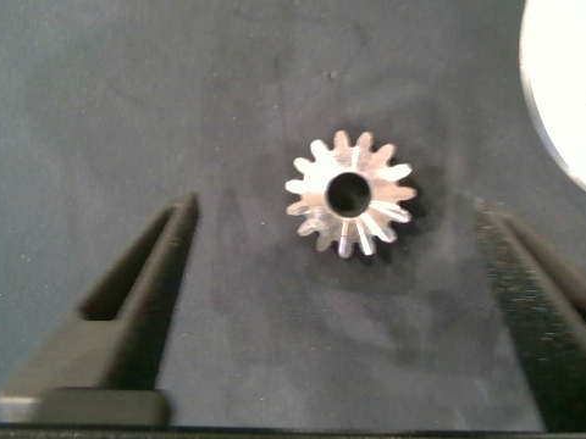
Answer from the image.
Under 9.1 centimeters from the camera, the spot at pixel (410, 195)?
A. Yes
B. No
Answer:
B. No
how far the spot at pixel (132, 96) from the spot at pixel (410, 195)
A. 11.6 centimeters
B. 25.3 centimeters
Answer:
A. 11.6 centimeters
Could you check if the spot at pixel (524, 294) is closer to the camera than 3.7 centimeters?
A. Yes
B. No
Answer:
B. No
